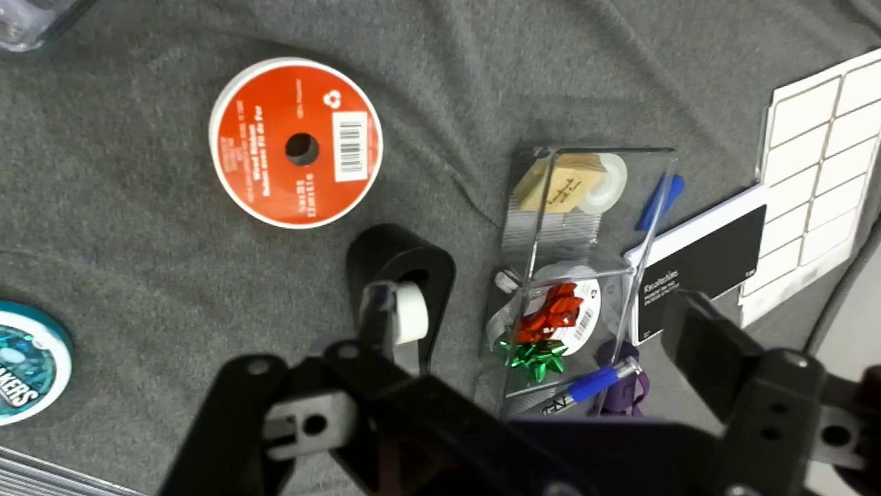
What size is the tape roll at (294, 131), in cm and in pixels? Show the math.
True span ≈ 9.8 cm
Edges: (209, 143), (382, 143)
Apparent span = 382 − 209 = 173 px
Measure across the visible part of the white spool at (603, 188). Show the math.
True span ≈ 5.2 cm
Edges: (595, 213), (616, 155)
Apparent span = √((616 − 595)² + (213 − 155)²) = 62 px
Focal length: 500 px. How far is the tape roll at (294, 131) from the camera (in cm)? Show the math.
Depth = focal length × true span / apparent span = 500 × 9.8 / 173 = 28.3 cm
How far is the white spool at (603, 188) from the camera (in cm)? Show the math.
Depth = focal length × true span / apparent span = 500 × 5.2 / 62 = 41.9 cm
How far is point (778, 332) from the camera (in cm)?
74.0
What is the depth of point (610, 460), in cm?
8.6
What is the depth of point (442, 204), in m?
0.389
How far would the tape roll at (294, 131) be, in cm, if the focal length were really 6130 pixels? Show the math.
Depth = focal length × true span / apparent span = 6130 × 9.8 / 173 = 347.2 cm
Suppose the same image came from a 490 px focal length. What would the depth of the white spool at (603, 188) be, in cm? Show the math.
Depth = focal length × true span / apparent span = 490 × 5.2 / 62 = 41.1 cm
